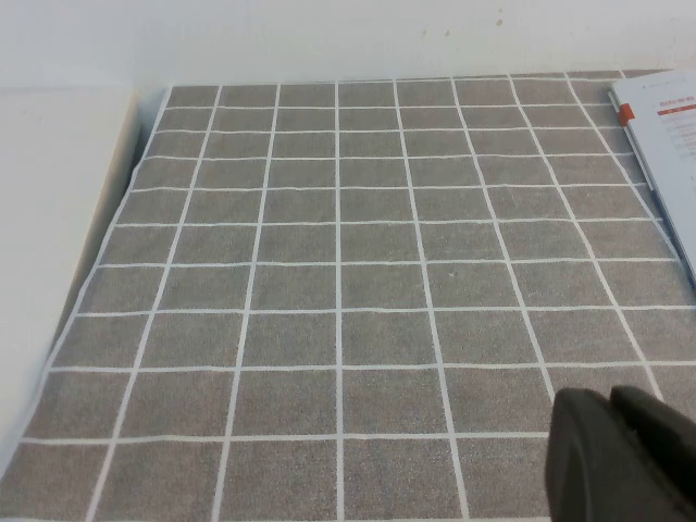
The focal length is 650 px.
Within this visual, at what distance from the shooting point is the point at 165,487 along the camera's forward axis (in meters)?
0.273

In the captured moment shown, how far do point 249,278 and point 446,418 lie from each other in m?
0.139

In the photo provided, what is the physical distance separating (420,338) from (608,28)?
1.199 feet

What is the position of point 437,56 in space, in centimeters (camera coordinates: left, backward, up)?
(-7.9, -55.6, 18.0)

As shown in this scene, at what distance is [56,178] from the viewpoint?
447 mm

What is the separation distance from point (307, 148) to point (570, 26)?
25.0 centimetres

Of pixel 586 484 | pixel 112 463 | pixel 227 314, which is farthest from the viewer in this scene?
pixel 227 314

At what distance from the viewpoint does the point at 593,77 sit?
564 millimetres

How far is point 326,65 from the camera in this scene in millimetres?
554

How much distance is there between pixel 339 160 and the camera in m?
0.467

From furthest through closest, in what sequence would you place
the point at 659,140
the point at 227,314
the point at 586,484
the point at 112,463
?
the point at 659,140, the point at 227,314, the point at 112,463, the point at 586,484

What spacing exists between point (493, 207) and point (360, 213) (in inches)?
3.37

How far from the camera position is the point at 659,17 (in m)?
0.545

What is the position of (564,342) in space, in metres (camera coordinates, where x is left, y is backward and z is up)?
(-0.111, -0.331, -0.037)

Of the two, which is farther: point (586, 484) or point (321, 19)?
point (321, 19)

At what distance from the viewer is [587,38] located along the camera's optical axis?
1.818 feet

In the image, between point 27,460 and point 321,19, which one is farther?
point 321,19

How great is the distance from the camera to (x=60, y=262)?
1.250 feet

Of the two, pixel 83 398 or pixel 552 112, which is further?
pixel 552 112

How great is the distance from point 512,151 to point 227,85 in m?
0.245

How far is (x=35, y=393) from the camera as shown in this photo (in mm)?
311

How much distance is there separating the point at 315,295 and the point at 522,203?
0.156 m

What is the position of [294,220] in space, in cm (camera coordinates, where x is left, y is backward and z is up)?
(3.1, -41.3, 3.1)
